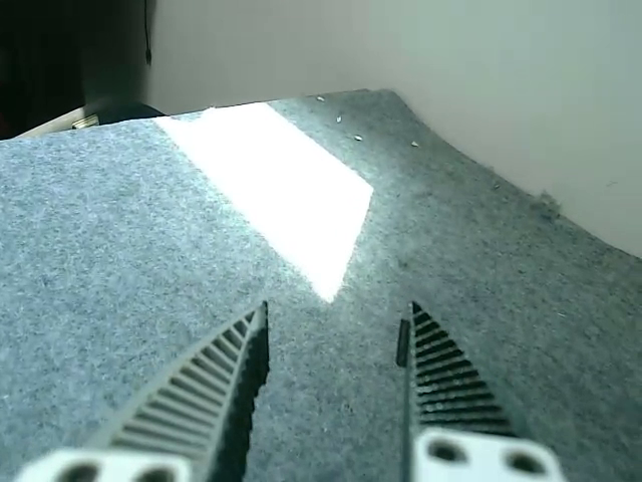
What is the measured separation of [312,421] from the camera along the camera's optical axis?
0.21 meters

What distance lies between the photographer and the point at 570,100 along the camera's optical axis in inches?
14.45

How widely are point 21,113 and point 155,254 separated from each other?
65.3 cm

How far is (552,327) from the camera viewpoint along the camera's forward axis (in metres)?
0.29

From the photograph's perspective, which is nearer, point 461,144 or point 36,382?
point 36,382

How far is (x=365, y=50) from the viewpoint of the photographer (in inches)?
19.57

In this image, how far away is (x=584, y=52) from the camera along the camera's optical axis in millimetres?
350

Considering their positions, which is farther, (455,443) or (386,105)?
(386,105)

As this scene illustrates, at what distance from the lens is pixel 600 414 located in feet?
0.81

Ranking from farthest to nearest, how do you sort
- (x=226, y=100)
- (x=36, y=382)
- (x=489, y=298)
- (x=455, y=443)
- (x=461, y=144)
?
1. (x=226, y=100)
2. (x=461, y=144)
3. (x=489, y=298)
4. (x=36, y=382)
5. (x=455, y=443)

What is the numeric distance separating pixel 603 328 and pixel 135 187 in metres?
0.32

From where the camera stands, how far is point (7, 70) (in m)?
0.69

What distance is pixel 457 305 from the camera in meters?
0.28

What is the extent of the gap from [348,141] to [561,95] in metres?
0.18

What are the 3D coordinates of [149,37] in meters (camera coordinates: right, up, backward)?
(-0.297, 0.362, -0.796)

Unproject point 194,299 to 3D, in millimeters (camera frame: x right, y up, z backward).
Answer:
(-69, -31, -248)

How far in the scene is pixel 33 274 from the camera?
23.9 cm

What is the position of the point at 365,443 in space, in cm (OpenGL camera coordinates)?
(2.1, -9.2, -21.0)

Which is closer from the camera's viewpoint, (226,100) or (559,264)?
(559,264)

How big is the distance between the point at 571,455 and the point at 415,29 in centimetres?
38.8

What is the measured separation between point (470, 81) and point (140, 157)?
0.982 feet

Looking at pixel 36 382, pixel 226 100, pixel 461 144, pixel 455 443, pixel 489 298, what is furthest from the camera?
pixel 226 100

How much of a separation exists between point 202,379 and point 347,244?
214 mm
